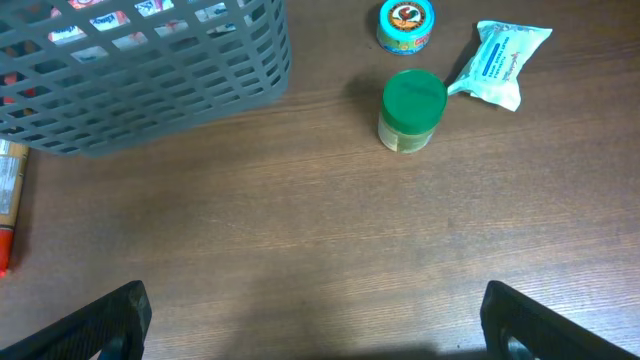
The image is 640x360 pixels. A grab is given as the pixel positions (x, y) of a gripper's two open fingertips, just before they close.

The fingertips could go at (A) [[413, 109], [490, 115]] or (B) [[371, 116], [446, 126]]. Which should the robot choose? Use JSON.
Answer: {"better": "B", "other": "finger_hits_object"}

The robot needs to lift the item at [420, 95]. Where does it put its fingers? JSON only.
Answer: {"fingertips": [[372, 102], [448, 122]]}

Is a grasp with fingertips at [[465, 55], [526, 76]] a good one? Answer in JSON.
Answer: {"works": true}

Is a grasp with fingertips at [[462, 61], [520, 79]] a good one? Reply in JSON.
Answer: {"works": true}

